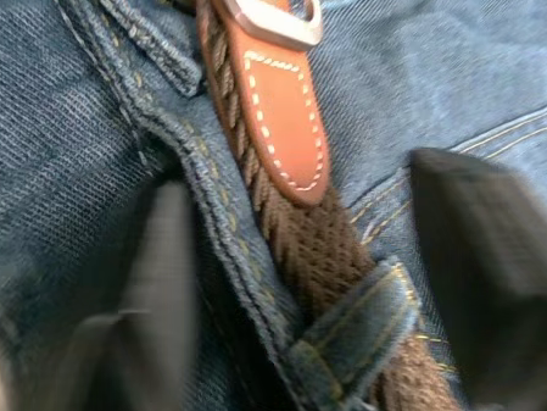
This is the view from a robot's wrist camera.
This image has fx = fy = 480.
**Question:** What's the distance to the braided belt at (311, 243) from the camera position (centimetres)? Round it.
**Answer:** That's 10 cm.

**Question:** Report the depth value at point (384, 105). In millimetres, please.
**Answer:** 136 mm from the camera.

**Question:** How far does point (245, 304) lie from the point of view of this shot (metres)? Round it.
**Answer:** About 0.08 m from the camera.

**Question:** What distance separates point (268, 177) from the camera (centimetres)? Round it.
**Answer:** I'd estimate 10 cm.

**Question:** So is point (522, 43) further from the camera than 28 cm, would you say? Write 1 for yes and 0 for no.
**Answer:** 0

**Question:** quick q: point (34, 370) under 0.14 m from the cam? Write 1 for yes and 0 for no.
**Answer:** 1

